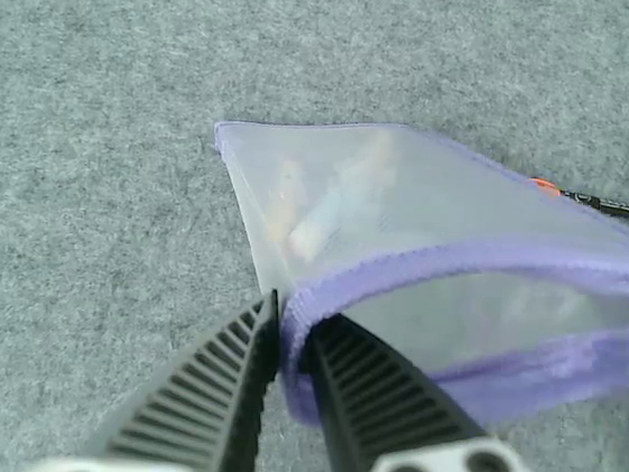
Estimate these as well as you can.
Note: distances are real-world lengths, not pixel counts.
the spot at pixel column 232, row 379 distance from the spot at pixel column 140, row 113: 24.4 cm
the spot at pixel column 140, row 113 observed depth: 30.2 cm
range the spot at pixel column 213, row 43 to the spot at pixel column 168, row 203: 10.6 cm
